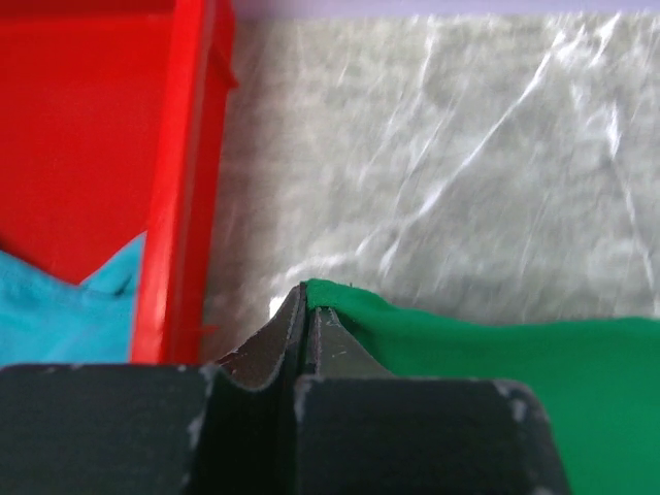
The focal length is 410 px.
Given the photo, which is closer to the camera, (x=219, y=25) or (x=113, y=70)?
(x=219, y=25)

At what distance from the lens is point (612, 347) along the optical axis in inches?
7.99

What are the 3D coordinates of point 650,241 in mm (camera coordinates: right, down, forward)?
(171, -4, 212)

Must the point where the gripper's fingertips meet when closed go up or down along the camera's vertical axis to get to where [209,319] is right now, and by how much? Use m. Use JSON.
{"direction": "down", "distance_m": 0.023}

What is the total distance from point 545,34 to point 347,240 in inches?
6.70

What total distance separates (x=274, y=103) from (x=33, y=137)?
0.16 meters

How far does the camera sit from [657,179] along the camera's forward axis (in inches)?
8.51

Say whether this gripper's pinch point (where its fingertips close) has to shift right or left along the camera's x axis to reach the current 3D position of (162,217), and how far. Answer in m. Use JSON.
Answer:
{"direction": "left", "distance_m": 0.062}

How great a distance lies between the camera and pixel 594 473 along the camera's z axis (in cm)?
19.6

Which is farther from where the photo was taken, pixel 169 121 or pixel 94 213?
pixel 94 213

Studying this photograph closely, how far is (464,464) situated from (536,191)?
22.7 cm

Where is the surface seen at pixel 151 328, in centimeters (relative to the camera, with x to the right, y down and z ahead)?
(-6.9, 3.1, 15.7)

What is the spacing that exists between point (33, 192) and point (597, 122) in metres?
0.35

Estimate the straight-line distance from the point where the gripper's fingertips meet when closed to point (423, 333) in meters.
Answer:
0.08

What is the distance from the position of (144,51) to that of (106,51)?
2.8 cm

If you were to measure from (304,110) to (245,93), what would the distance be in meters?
0.04

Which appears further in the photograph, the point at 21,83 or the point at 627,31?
the point at 21,83

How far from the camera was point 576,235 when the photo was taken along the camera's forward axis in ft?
0.71

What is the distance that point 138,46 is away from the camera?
10.45 inches

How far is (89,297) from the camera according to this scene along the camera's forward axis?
0.751 feet

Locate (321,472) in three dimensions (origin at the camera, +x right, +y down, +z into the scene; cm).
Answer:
(-0.1, 1.6, 2.8)

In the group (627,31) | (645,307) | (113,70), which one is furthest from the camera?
(113,70)

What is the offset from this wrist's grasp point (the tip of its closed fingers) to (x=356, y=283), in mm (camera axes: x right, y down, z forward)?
(21, 1, 78)

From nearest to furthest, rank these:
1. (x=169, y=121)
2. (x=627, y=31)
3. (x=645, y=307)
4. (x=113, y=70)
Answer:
(x=169, y=121) < (x=645, y=307) < (x=627, y=31) < (x=113, y=70)

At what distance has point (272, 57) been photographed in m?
0.26

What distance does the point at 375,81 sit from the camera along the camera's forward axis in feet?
0.81

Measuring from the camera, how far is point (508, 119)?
0.760 feet
